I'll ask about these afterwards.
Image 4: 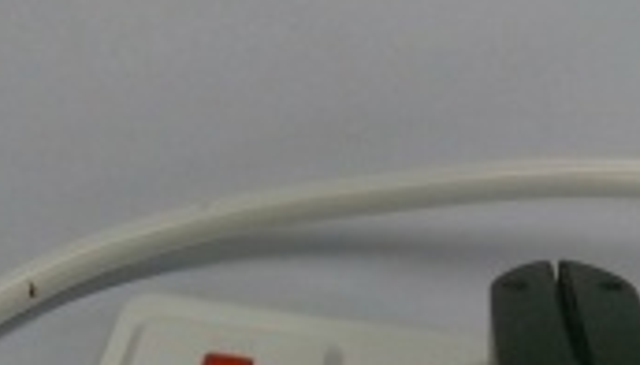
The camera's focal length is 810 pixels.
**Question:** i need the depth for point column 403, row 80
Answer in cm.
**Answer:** The depth is 18.2 centimetres.

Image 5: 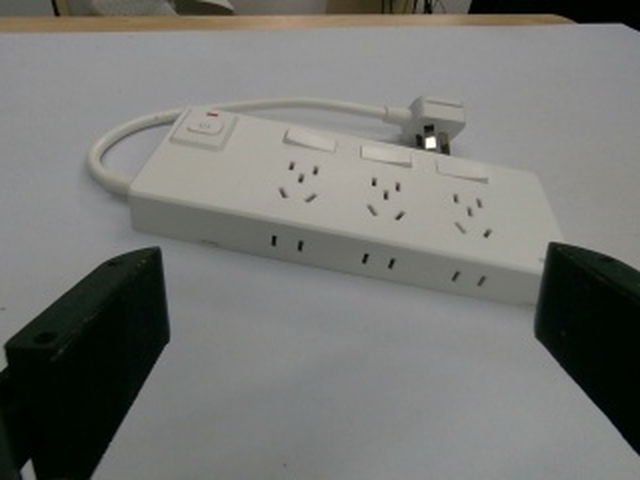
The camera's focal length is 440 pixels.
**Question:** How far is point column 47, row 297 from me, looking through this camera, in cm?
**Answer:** The camera is 17.8 centimetres from point column 47, row 297.

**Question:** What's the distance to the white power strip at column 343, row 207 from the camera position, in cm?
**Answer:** 21.2 centimetres from the camera.

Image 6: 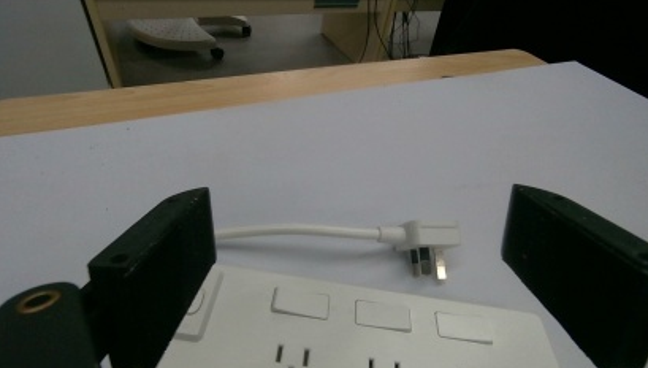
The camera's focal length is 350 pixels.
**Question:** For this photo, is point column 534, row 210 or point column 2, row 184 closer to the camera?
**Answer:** Going with point column 534, row 210.

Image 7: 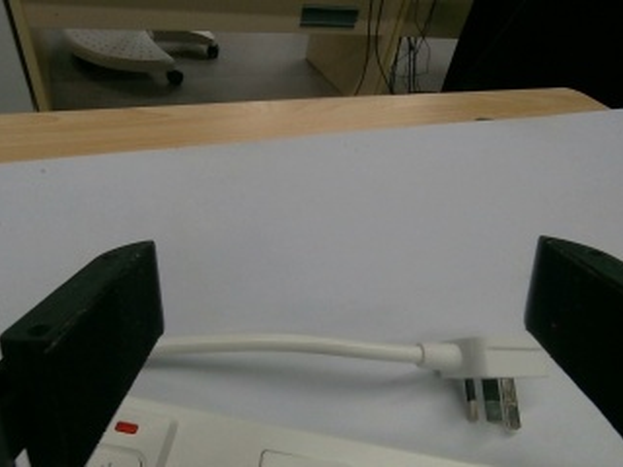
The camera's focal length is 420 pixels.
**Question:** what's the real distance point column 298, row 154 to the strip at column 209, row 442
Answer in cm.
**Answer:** The distance is about 22.2 centimetres.

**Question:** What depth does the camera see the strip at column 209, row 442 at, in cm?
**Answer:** The camera is 13.4 centimetres from the strip at column 209, row 442.

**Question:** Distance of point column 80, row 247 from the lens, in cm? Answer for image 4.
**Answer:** Maybe 15.0 centimetres.

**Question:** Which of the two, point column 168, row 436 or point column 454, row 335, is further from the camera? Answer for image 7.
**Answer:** Point column 454, row 335 is the more distant one.

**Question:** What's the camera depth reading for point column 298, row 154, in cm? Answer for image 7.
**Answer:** The depth is 31.5 centimetres.

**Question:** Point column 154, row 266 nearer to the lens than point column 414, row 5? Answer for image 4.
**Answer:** yes

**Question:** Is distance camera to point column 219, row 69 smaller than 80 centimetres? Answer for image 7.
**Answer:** no

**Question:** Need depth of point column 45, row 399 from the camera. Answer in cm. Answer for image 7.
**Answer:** Close to 6.0 centimetres.

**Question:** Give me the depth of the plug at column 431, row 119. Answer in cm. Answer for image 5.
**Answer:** I'd estimate 28.3 centimetres.

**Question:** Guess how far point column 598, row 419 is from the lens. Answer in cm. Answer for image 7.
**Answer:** The depth is 20.0 centimetres.

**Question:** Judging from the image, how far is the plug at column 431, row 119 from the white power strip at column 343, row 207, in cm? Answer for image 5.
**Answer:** My estimate is 11.3 centimetres.

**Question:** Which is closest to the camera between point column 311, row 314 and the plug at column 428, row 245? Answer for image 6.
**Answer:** The nearer one is point column 311, row 314.

